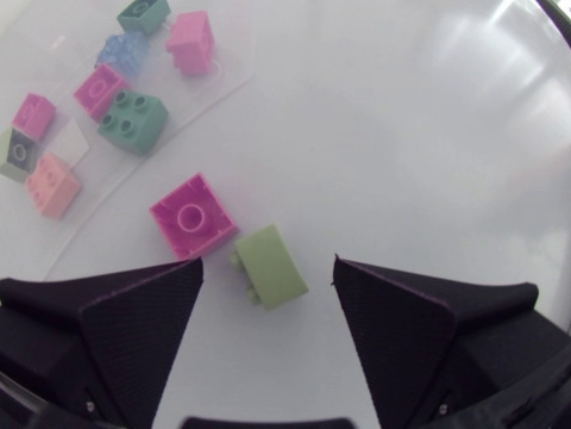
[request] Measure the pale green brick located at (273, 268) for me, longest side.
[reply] I'd guess 1.2 inches.
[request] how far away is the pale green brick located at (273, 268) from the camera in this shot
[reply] I'd say 4.1 inches.
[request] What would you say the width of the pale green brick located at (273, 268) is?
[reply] Close to 0.8 inches.
